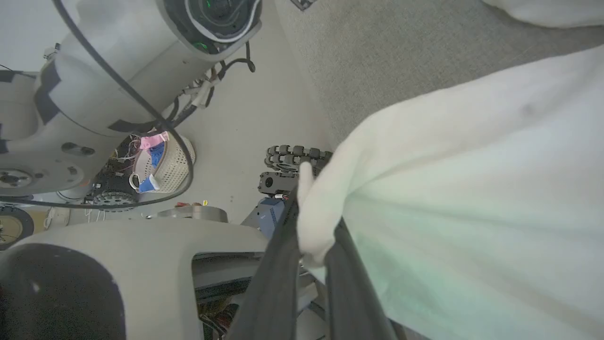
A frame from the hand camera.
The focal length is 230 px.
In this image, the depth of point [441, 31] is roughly 17.4 cm.
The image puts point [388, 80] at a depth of 19.7 cm.
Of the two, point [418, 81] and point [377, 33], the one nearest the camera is point [418, 81].
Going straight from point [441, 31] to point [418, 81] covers 4.1 cm.
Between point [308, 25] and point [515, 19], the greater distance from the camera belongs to point [308, 25].
